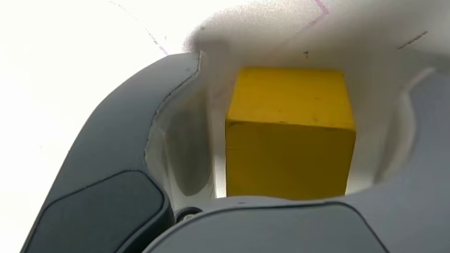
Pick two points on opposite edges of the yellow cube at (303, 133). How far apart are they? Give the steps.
Physical size ≈ 3.9 cm
Endpoints: (226, 131), (355, 136)
Apparent size = √((355 - 226)² + (136 - 131)²) = 129 px
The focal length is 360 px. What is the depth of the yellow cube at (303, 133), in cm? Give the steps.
Distance = focal length × physical size / apparent size = 360 × 3.9 / 129 = 10.9 cm
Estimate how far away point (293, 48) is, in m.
0.139
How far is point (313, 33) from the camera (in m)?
0.134
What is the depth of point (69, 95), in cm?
17.4
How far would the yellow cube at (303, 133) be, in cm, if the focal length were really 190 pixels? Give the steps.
Distance = focal length × physical size / apparent size = 190 × 3.9 / 129 = 5.7 cm
